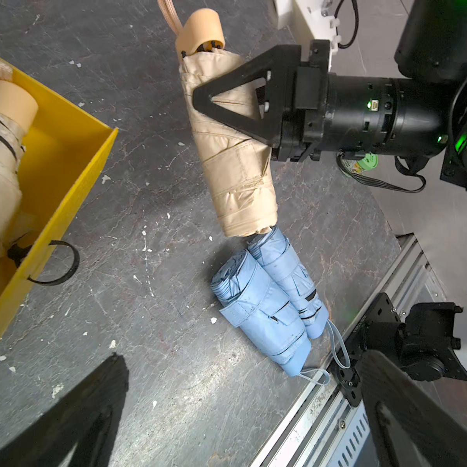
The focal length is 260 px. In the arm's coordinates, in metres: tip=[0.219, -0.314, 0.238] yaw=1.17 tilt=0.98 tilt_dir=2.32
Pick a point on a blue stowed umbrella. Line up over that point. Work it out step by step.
Blue stowed umbrella: at (259, 310)
Where the gripper would land: (132, 349)
Error right in the picture ≈ 0.130 m
Error up in the picture ≈ 0.039 m
Picture right, in the arm's axes = (cos(yaw), sin(yaw)) = (cos(1.17), sin(1.17)) = (0.390, 0.921)
Picture up, in the arm's axes = (-sin(yaw), cos(yaw)) = (-0.921, 0.390)
Move = error right × picture right + error up × picture up = 0.130 × (0.390, 0.921) + 0.039 × (-0.921, 0.390) = (0.015, 0.135) m
Goal = tip + move = (0.219, -0.314) + (0.015, 0.135) = (0.234, -0.179) m
Length of the move = √(0.015² + 0.135²) = 0.136 m
Already lined up (within 0.02 m)? 0.136 ≥ 0.02, so no
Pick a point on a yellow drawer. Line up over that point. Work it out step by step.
Yellow drawer: at (72, 133)
Where the gripper would land: (132, 349)
Error right in the picture ≈ -0.084 m
Error up in the picture ≈ 0.148 m
Picture right, in the arm's axes = (cos(yaw), sin(yaw)) = (cos(1.17), sin(1.17)) = (0.390, 0.921)
Picture up, in the arm's axes = (-sin(yaw), cos(yaw)) = (-0.921, 0.390)
Move = error right × picture right + error up × picture up = -0.084 × (0.390, 0.921) + 0.148 × (-0.921, 0.390) = (-0.169, -0.020) m
Goal = tip + move = (0.219, -0.314) + (-0.169, -0.020) = (0.050, -0.334) m
Length of the move = √((-0.169)² + (-0.020)²) = 0.170 m
Already lined up (within 0.02 m)? 0.170 ≥ 0.02, so no
